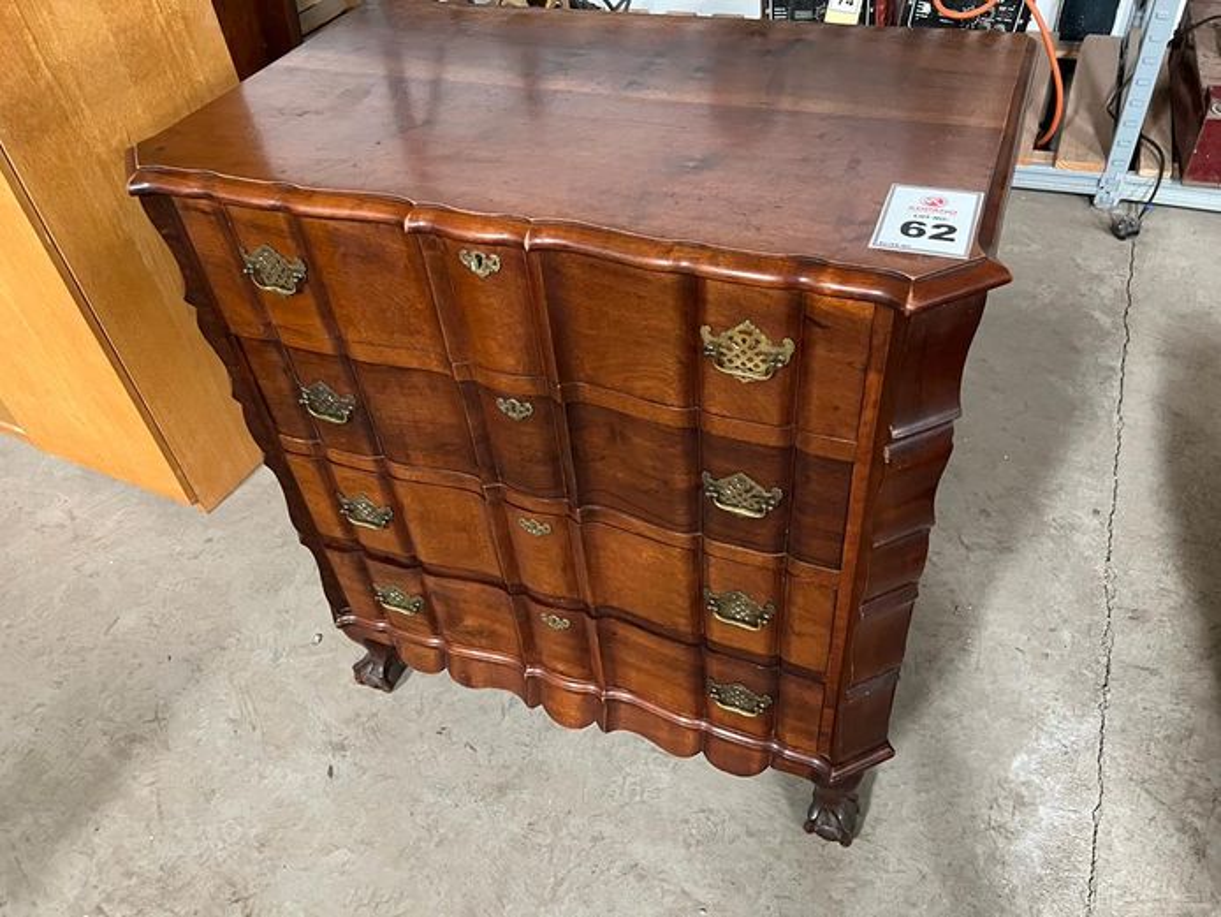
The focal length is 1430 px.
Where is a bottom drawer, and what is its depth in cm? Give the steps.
Location: (590, 664)
Edges: (343, 586), (818, 738)
Apparent size = sqrt((818 - 343)^2 + (738 - 586)^2) = 499 px
Physical size: about 68.3 cm
Distance from the camera = focal length * physical size / apparent size = 1430 * 68.3 / 499 = 195.7 cm
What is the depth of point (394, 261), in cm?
154.8
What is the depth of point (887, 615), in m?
1.671
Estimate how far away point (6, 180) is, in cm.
207.6
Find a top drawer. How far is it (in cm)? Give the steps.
Location: (542, 321)
Edges: (199, 252), (864, 379)
Apparent size = sqrt((864 - 199)^2 + (379 - 252)^2) = 677 px
Physical size: about 72.4 cm
Distance from the camera = focal length * physical size / apparent size = 1430 * 72.4 / 677 = 152.9 cm
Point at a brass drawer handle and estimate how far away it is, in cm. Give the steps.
Location: (746, 352)
Edges: (704, 344), (789, 359)
Apparent size = sqrt((789 - 704)^2 + (359 - 344)^2) = 86 px
Physical size: about 8.6 cm
Distance from the camera = focal length * physical size / apparent size = 1430 * 8.6 / 86 = 143.0 cm
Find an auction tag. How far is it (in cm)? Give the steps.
Location: (928, 220)
Edges: (878, 224), (977, 219)
Apparent size = sqrt((977 - 878)^2 + (224 - 219)^2) = 99 px
Physical size: about 9.8 cm
Distance from the camera = focal length * physical size / apparent size = 1430 * 9.8 / 99 = 141.6 cm
